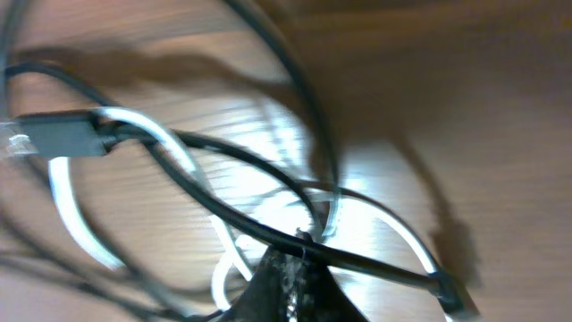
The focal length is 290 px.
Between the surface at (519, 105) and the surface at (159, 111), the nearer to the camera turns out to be the surface at (519, 105).
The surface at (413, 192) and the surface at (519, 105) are 4.2cm apart.
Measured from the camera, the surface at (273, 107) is 10.1cm away.
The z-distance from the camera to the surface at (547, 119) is 8.6cm.
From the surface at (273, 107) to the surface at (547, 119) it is 8.4cm.
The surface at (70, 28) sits 10.2cm from the camera.
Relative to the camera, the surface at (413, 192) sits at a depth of 10.6cm.
